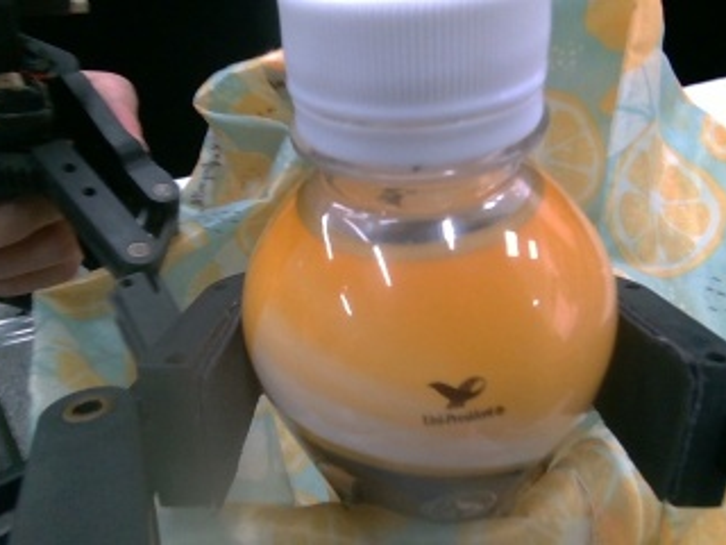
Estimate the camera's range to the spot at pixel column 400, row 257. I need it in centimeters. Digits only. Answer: 6
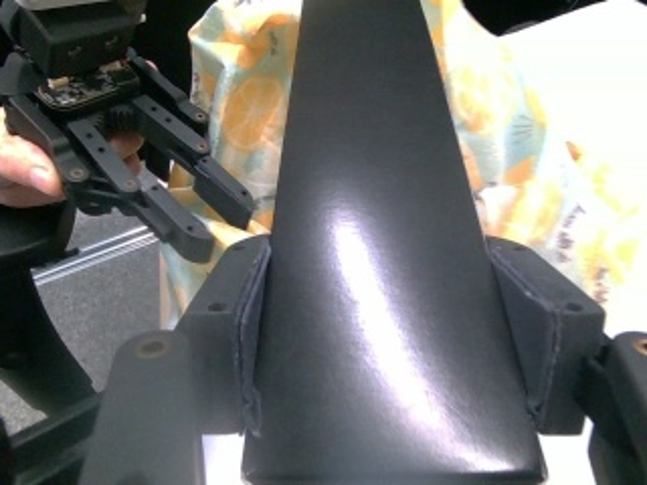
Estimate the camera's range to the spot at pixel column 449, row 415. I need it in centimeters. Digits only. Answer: 7
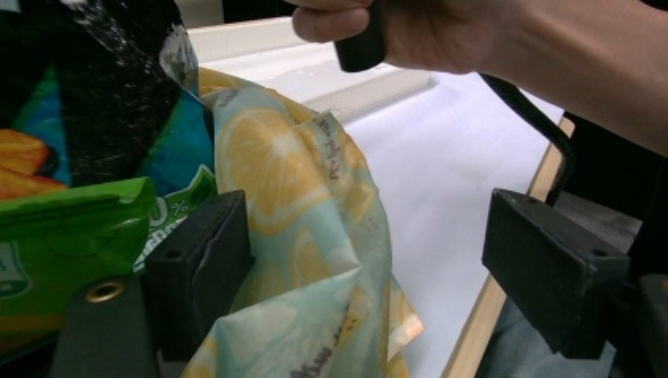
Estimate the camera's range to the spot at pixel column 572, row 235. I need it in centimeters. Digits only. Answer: 7
